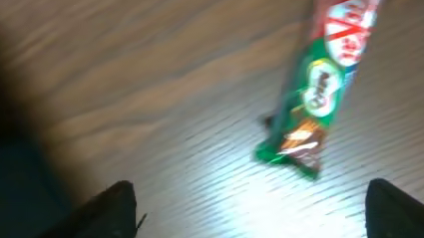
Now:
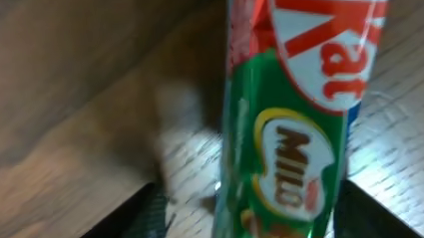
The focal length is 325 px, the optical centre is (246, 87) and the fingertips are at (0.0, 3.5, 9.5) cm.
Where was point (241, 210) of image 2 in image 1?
[291, 108]
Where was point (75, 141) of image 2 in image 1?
[218, 71]
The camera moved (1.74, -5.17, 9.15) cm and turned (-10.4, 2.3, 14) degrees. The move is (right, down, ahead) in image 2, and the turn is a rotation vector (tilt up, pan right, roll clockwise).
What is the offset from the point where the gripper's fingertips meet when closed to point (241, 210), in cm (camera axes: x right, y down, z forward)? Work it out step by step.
In image 1: (291, 108)
Lens distortion: small
With the camera's turn undone = (291, 108) rotated by (10.4, -2.3, -14) degrees = (275, 39)
Disparity in y = 39 − 210 = -171 px
Pixels from centre = 39 − 87 = -48 px
Depth = (focal length × move down − pixels from centre × move ahead) / disparity = (325 × (-5.17) − (-48) × 9.15) / (-171) = (-1680.25 − (-439.2)) / (-171) = -1241.05 / (-171) = 7.3 cm
Right of the camera = (x − centre x) × depth / focal length = (241 − 246) × 7.3 / 325 = -0.1 cm
Down from the camera = (y − centre y) × depth / focal length = (210 − 87) × 7.3 / 325 = 2.8 cm
Offset = (right, down, depth) − fingertips = (-0.1, 2.8, 7.3) − (0.0, 3.5, 9.5) = (-0.1, -0.7, -2.2) cm
If I closed now, would that point be between the fingertips? maybe
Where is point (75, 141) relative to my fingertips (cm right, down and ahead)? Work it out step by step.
In image 1: (218, 71)
Lens distortion: small
With the camera's turn undone = (218, 71) rotated by (10.4, -2.3, -14) degrees = (194, 20)
Disparity in y = 20 − 141 = -121 px
Pixels from centre = 20 − 87 = -67 px
Depth = (focal length × move down − pixels from centre × move ahead) / disparity = (325 × (-5.17) − (-67) × 9.15) / (-121) = (-1680.25 − (-613.05)) / (-121) = -1067.2 / (-121) = 8.8 cm
Right of the camera = (x − centre x) × depth / focal length = (75 − 246) × 8.8 / 325 = -4.6 cm
Down from the camera = (y − centre y) × depth / focal length = (141 − 87) × 8.8 / 325 = 1.5 cm
Offset = (right, down, depth) − fingertips = (-4.6, 1.5, 8.8) − (0.0, 3.5, 9.5) = (-4.6, -2.0, -0.7) cm
If I closed now, would that point be between the fingertips? no
